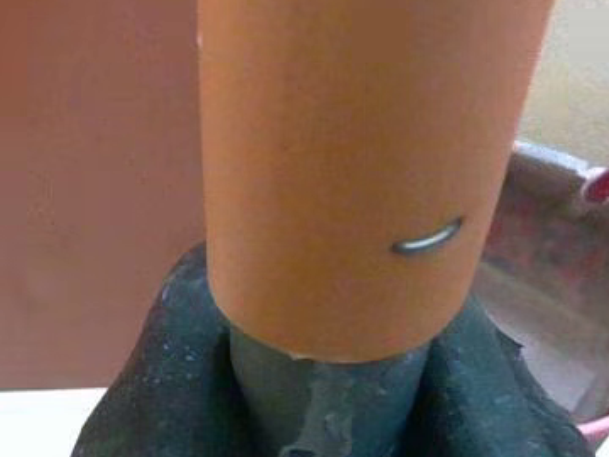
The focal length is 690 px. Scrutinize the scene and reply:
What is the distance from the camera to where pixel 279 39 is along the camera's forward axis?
0.181 feet

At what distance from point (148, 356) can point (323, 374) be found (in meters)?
0.019

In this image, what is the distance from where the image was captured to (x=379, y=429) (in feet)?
0.223

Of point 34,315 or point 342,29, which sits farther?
point 34,315

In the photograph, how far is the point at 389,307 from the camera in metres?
0.058

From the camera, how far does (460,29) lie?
0.054m

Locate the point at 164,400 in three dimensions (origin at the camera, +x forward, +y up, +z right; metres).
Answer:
(0.062, -0.016, -0.013)

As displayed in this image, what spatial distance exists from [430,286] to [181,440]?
0.025 m

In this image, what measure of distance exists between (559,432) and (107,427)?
41mm

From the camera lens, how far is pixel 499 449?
0.061 metres

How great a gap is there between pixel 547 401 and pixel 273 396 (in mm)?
27

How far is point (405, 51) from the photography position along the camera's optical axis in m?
0.054

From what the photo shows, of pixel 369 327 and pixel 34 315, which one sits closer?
pixel 369 327

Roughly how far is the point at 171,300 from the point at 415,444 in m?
0.030

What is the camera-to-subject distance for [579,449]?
0.211ft

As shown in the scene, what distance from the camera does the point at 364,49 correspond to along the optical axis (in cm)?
5.4

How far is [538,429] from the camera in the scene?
0.064 m

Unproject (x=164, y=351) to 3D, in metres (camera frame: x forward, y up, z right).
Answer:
(0.067, -0.012, -0.014)

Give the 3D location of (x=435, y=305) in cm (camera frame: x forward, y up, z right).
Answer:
(6.0, -0.7, 1.1)

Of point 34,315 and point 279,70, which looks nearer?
point 279,70
